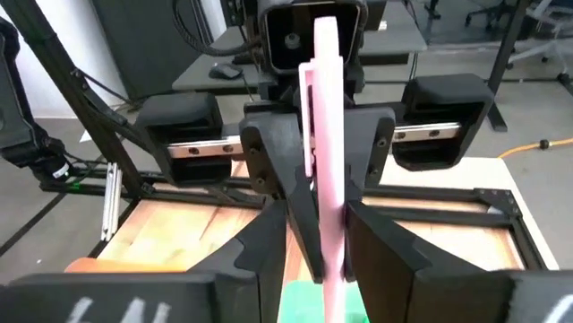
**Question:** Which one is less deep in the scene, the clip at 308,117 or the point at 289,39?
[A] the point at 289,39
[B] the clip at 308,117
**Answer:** [B]

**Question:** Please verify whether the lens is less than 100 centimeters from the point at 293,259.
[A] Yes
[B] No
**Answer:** [A]

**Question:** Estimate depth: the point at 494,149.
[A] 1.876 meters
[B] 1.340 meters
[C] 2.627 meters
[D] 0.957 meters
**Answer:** [A]

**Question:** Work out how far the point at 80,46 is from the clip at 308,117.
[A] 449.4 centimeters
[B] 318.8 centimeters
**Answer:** [B]

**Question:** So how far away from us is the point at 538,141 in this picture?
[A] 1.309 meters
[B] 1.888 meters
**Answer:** [B]

